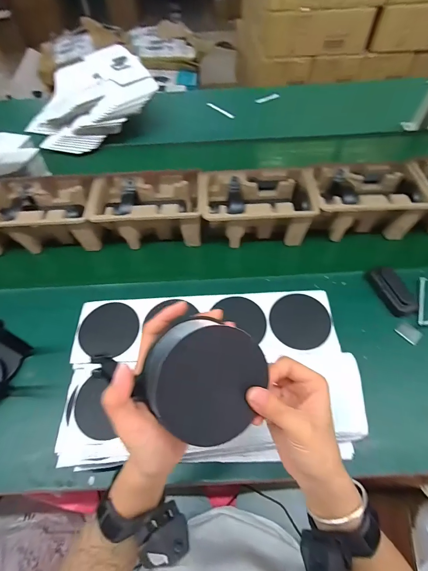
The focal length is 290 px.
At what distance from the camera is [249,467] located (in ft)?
1.523

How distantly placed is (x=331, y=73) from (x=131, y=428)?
6.349 ft

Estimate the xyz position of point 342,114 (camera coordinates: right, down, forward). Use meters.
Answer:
(0.592, -0.787, 1.326)

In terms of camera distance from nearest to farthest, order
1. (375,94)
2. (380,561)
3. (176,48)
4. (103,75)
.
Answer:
(380,561)
(103,75)
(375,94)
(176,48)

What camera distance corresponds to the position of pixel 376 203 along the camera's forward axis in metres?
0.570

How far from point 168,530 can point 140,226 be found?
1.644ft

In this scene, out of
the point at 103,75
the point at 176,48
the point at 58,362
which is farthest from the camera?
the point at 176,48

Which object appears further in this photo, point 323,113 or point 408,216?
point 323,113

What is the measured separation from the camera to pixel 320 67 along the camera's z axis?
151.1 cm

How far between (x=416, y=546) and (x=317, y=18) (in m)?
1.995

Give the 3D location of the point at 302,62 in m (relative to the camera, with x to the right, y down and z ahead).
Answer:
(0.472, -1.185, 1.532)

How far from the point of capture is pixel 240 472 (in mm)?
466

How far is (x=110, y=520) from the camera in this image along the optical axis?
263 millimetres

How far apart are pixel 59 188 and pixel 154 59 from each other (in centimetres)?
185.9

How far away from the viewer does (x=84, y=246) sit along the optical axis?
0.646 m

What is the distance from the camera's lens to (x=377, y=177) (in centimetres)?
62.6

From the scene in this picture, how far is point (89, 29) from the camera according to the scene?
207.1cm

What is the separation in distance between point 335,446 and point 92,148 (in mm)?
956

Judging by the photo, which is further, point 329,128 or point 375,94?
point 329,128

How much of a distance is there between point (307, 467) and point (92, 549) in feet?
0.771

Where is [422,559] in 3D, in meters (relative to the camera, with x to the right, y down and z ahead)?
(0.457, 0.601, 0.632)

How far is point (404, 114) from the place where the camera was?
1.237m

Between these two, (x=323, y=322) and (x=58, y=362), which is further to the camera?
(x=58, y=362)
